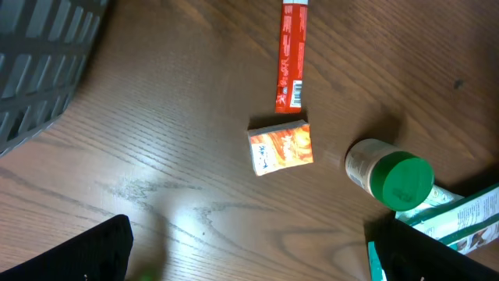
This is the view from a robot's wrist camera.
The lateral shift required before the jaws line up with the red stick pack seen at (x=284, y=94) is 4.0cm to the right.
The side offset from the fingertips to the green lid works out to 16.8cm to the right.
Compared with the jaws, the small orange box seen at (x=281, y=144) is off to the right.
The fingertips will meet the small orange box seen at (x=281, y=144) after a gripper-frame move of 3.6cm to the right, 6.2cm down and 19.5cm forward.
